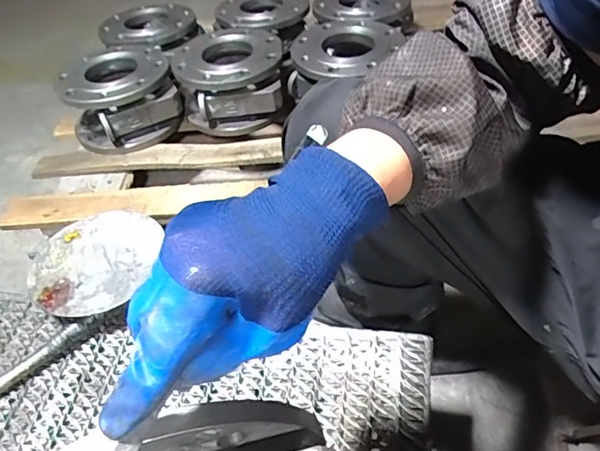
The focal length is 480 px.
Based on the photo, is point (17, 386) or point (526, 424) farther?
point (526, 424)

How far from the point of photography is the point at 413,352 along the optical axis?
0.515 m

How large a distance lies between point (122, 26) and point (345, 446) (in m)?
0.960

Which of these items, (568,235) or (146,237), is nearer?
(568,235)

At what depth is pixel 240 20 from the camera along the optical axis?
1.032m

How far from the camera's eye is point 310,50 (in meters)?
0.915

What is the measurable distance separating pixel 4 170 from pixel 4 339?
2.243 ft

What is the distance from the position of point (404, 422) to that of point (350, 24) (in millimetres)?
776

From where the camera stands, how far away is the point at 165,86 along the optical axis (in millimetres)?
909

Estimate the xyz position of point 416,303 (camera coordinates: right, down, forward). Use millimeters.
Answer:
(154, 102, 628)

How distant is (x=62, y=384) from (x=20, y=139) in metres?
0.954

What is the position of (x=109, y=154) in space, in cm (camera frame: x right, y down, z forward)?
(-36.2, -13.5, 90.8)

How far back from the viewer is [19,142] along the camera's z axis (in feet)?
4.096

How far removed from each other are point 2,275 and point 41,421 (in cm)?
51.5

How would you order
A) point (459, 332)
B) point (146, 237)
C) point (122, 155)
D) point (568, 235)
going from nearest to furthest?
point (568, 235) < point (146, 237) < point (459, 332) < point (122, 155)

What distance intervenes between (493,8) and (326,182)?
150mm

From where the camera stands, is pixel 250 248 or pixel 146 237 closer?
pixel 250 248

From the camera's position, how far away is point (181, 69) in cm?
89.9

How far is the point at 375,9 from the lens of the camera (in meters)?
1.022

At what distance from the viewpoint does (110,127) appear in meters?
0.875

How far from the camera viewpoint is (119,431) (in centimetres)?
23.3

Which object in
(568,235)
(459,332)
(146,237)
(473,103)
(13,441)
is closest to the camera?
(473,103)

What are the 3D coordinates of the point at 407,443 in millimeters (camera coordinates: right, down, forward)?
(103, 208, 456)
